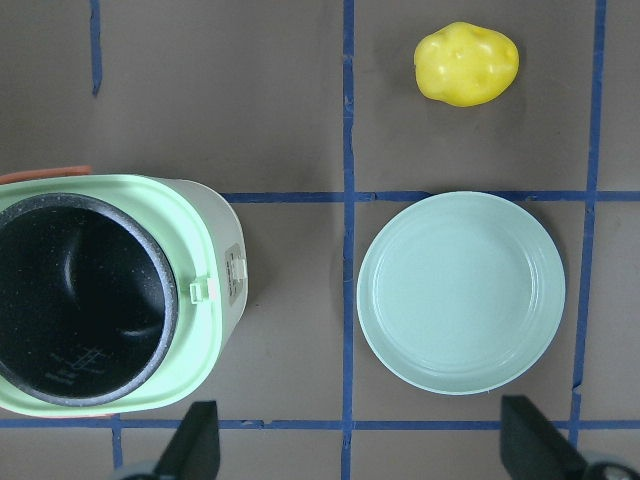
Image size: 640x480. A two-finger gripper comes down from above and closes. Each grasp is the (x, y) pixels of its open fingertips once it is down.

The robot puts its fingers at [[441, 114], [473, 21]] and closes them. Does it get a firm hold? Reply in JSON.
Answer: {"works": true}

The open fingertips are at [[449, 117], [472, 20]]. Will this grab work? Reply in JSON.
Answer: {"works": true}

